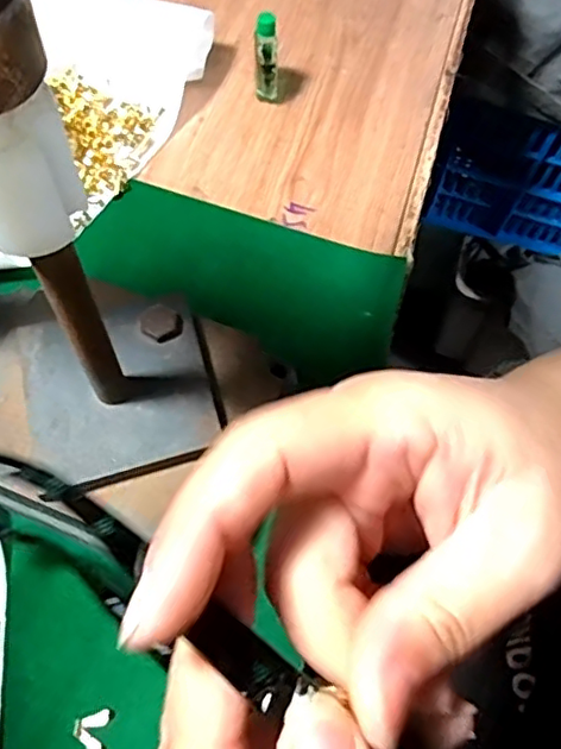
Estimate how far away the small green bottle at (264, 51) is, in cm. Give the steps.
Edges: (265, 10), (269, 102)
Physical size ≈ 5.7 cm
Size in pixels = √((269 - 265)² + (102 - 10)²) = 92 px
Focal length ≈ 670 px
Distance = focal length · physical size / size in pixels = 670 · 5.7 / 92 = 41.5 cm
